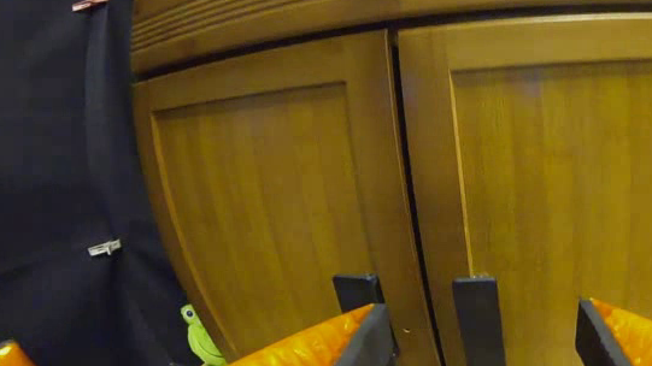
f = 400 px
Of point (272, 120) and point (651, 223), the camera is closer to point (651, 223).
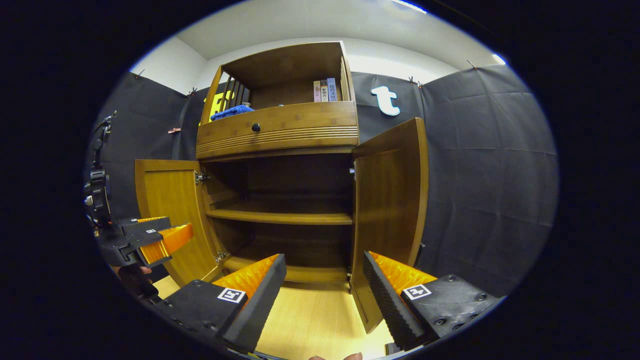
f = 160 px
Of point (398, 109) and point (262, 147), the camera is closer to point (262, 147).
